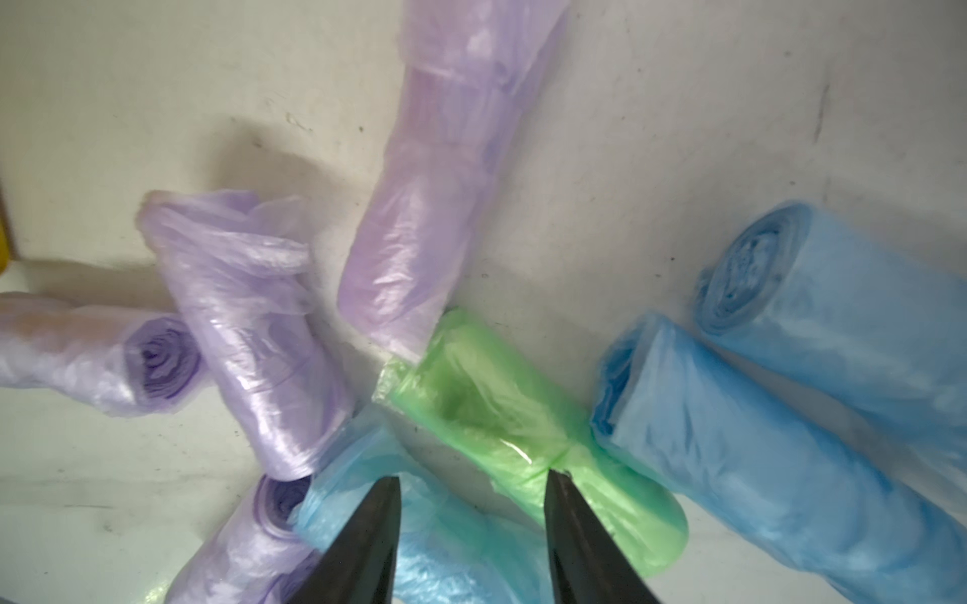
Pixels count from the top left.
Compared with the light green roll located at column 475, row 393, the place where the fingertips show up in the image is lower.
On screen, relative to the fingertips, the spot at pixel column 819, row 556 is lower.
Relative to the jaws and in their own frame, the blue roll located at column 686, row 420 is 2.3 inches right, 0.7 inches up and 0.3 inches forward.
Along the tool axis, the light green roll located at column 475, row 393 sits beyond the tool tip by 1.0 inches.
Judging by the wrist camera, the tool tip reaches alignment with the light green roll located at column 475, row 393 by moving up.
